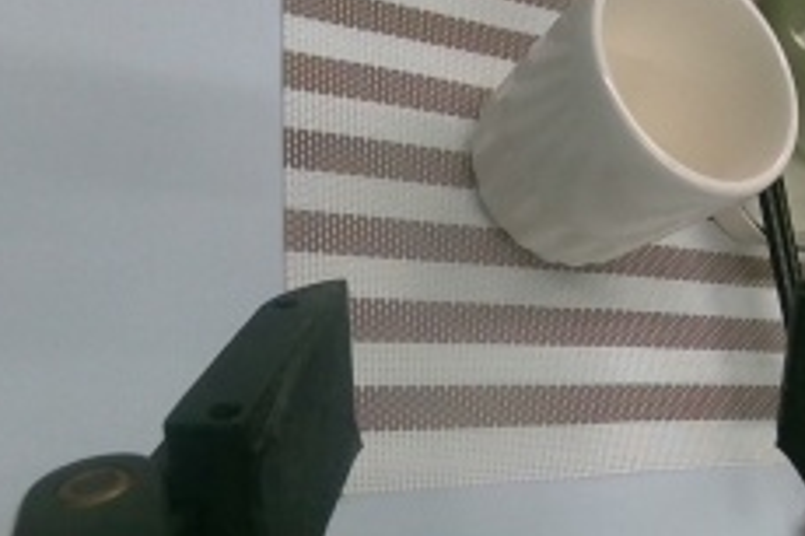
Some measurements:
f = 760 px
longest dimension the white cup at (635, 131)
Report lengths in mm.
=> 85 mm.
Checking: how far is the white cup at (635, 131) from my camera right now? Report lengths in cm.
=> 16.2 cm.
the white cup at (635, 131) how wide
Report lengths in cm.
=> 5.7 cm.
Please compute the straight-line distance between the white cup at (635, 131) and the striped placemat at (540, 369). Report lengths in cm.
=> 8.0 cm.
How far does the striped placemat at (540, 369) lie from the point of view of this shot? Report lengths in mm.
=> 216 mm.
